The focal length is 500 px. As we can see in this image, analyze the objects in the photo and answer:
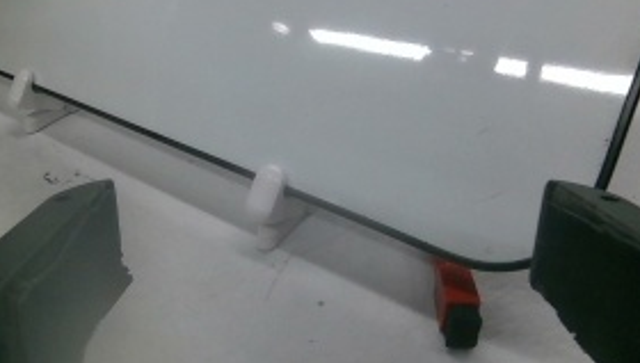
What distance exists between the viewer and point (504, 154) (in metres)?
0.163

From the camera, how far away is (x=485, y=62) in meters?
0.167

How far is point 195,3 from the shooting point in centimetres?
21.3

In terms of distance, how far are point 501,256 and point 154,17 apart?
178 millimetres

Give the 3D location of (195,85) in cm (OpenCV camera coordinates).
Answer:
(-5.4, -4.2, 21.0)

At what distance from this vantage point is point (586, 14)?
0.157 m

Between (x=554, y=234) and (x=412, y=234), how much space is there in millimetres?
77

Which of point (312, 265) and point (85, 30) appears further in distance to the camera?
point (85, 30)

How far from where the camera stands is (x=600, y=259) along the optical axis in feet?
0.281

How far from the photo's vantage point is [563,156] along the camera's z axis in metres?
0.157

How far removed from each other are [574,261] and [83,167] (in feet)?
0.747

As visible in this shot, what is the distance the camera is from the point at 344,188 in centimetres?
18.2

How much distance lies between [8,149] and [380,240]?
0.207 meters

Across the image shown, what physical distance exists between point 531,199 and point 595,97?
0.036m

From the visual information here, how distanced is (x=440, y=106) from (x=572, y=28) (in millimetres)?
45

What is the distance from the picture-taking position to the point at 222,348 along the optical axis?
16.9cm

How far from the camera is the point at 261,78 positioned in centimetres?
19.7

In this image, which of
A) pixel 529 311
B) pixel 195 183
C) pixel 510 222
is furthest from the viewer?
pixel 195 183

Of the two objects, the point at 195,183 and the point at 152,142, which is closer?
the point at 195,183

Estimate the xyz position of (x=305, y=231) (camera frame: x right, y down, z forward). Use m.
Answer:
(-0.007, 0.021, 0.212)

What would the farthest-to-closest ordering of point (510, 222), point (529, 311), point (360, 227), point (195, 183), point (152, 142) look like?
point (152, 142) > point (195, 183) > point (360, 227) > point (529, 311) > point (510, 222)

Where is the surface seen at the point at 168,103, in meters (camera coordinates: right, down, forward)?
(-0.068, -0.035, 0.216)
